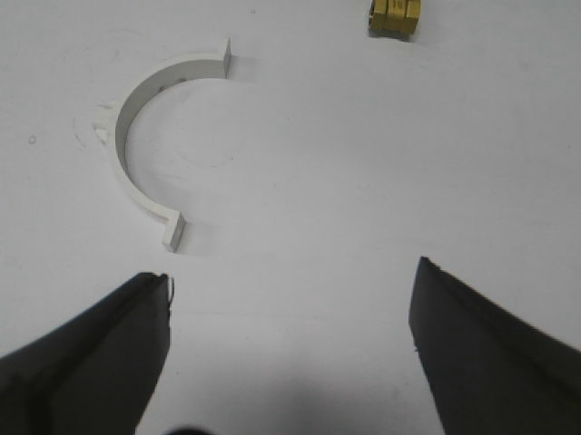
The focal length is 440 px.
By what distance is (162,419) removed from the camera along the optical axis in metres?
0.25

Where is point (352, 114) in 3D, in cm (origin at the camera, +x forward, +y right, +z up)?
(32.1, 4.4, 6.0)

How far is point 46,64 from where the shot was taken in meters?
0.32

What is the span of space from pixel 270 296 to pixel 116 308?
183 mm

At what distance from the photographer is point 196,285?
0.893 ft

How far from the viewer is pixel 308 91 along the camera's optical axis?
32.6 centimetres

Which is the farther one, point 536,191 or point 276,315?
point 536,191

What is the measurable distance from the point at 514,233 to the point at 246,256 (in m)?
0.18

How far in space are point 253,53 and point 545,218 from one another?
0.24 m

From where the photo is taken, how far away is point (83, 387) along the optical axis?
7.7 cm

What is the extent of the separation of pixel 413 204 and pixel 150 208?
169mm

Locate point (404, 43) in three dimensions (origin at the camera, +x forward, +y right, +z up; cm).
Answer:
(34.6, 8.8, 11.9)

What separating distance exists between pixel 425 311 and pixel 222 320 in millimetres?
174

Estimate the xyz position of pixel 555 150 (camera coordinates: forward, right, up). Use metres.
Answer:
(0.320, 0.188, 0.033)

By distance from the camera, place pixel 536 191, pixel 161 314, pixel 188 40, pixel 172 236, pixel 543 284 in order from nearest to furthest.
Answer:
pixel 161 314 → pixel 172 236 → pixel 543 284 → pixel 536 191 → pixel 188 40

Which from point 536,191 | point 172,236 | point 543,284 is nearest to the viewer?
point 172,236

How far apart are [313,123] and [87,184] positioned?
157mm

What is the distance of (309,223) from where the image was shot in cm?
29.0

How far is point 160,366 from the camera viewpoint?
0.370ft

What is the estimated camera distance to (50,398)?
6.7 cm

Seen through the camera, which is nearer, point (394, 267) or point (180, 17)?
point (394, 267)

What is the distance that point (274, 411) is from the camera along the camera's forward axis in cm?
25.0

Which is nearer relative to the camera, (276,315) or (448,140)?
(276,315)
